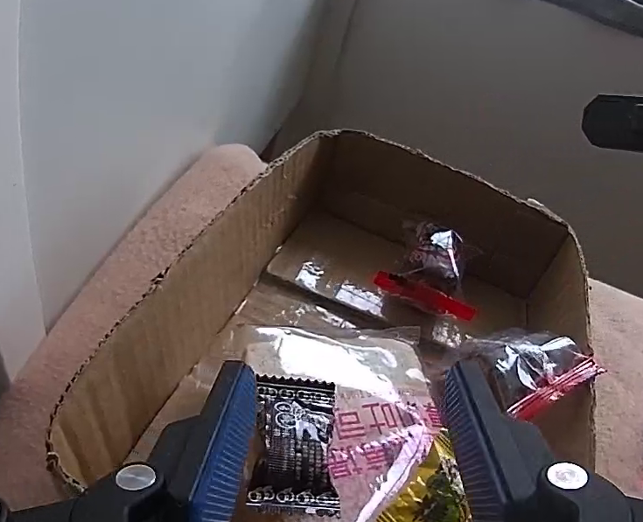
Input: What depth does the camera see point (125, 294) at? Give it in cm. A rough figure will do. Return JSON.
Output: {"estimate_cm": 27}
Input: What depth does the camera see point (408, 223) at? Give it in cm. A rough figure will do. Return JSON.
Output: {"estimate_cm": 34}
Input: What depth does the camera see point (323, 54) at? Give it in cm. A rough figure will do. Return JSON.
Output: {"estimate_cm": 75}
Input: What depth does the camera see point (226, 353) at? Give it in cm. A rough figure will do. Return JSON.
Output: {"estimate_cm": 25}
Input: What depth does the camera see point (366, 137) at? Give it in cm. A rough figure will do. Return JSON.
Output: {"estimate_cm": 32}
